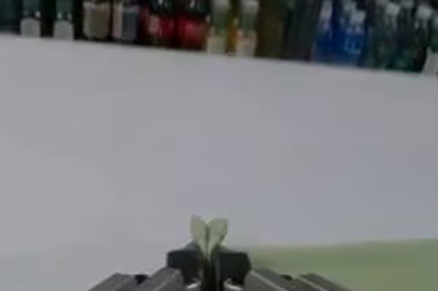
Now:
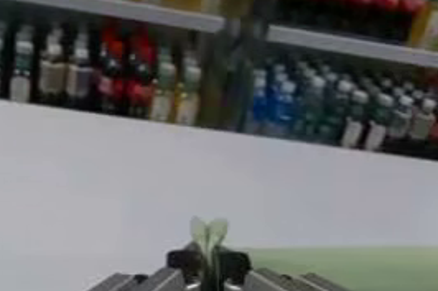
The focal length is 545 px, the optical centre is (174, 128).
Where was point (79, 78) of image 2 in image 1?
[125, 19]
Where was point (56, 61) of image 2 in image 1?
[100, 2]
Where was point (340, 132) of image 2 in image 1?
[418, 65]
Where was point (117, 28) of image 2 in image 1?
out of view
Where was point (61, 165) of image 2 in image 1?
[88, 117]
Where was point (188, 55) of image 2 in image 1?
out of view
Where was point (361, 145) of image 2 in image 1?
out of view
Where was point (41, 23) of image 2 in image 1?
out of view
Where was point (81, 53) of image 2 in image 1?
out of view
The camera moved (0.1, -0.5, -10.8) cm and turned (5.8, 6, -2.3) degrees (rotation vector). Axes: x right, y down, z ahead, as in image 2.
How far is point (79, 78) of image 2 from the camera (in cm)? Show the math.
Same point in image 1: (125, 19)
Lens distortion: small
Without the rotation = (125, 19) rotated by (-5.8, -6, 2.3) degrees = (71, 71)
Disparity in x = 71 - 79 = -8 px, too small to triangulate
Depth by eye: about 137.0 cm
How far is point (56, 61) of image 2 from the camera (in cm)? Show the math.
Same point in image 1: (100, 2)
Lens distortion: small
Without the rotation = (100, 2) rotated by (-5.8, -6, 2.3) degrees = (47, 53)
Disparity in x = 47 - 56 = -9 px, too small to triangulate
Depth by eye: about 135.1 cm
